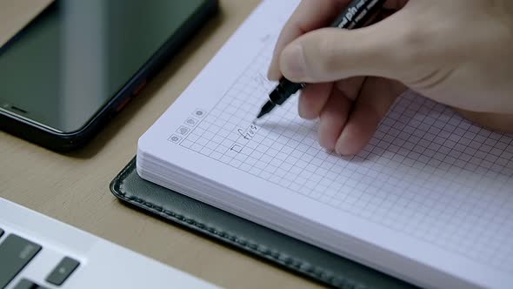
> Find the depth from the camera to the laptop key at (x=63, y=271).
The distance from the camera to the laptop key at (x=63, y=271) is 40.4 centimeters.
